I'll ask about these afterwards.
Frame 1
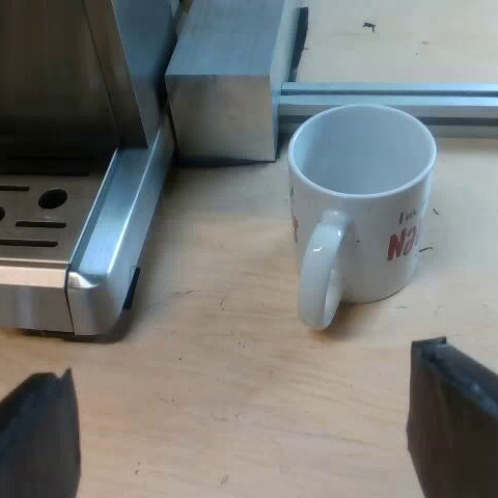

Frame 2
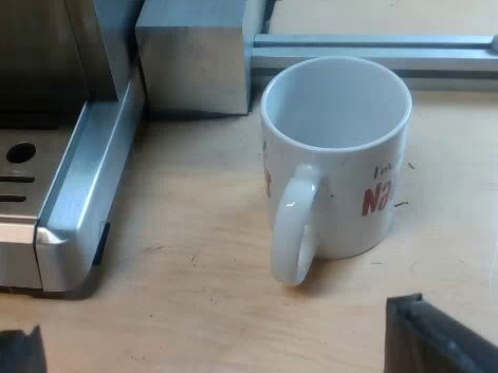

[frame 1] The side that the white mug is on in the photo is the right.
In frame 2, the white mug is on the right.
